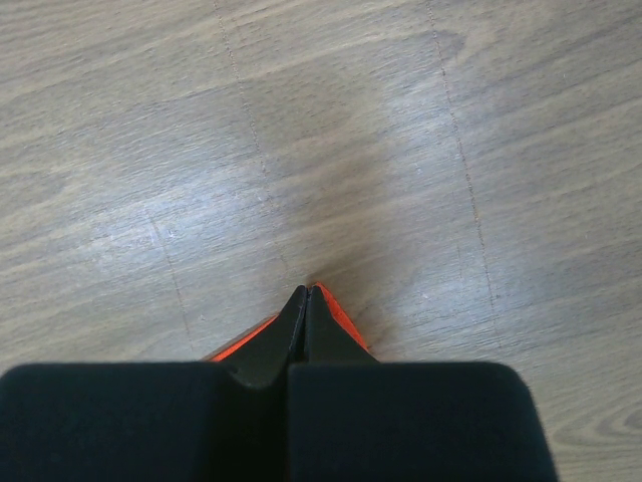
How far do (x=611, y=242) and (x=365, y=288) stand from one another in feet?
0.300

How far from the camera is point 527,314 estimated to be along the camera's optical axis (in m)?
0.151

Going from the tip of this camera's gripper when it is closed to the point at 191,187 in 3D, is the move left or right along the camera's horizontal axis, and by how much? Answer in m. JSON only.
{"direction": "left", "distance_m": 0.043}

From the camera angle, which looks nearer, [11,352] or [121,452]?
[121,452]

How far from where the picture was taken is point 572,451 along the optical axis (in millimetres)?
164

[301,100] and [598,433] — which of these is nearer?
[301,100]

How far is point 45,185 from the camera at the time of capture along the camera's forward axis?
0.148m

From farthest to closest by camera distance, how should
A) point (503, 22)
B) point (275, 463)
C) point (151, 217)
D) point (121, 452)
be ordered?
point (151, 217) → point (503, 22) → point (275, 463) → point (121, 452)

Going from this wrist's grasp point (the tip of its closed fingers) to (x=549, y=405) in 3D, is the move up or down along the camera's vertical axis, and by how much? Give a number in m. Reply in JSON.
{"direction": "down", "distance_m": 0.047}

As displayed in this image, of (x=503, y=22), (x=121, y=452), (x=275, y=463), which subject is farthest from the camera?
(x=503, y=22)

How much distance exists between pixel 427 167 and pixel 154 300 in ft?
0.384

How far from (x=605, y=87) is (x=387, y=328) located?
11.3 centimetres

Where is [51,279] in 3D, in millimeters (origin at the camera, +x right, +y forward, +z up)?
(-110, 157, -15)

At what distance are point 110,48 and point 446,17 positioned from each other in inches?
4.53

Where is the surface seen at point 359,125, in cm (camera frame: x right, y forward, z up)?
(1.3, 13.8, 4.1)

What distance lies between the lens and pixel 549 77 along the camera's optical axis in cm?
13.1

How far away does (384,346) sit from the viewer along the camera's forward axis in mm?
157

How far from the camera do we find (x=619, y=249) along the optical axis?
14.3cm

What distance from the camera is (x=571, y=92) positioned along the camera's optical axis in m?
0.132

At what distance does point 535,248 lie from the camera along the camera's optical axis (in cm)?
14.5

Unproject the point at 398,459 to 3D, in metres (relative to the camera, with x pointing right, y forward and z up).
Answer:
(0.006, 0.029, -0.016)

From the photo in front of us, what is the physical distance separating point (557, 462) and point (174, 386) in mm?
192

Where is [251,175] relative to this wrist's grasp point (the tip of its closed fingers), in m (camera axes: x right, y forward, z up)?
(-0.020, -0.006, 0.044)

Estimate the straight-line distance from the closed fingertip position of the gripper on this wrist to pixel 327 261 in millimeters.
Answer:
15

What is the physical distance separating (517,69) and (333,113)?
63 mm

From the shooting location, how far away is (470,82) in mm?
132
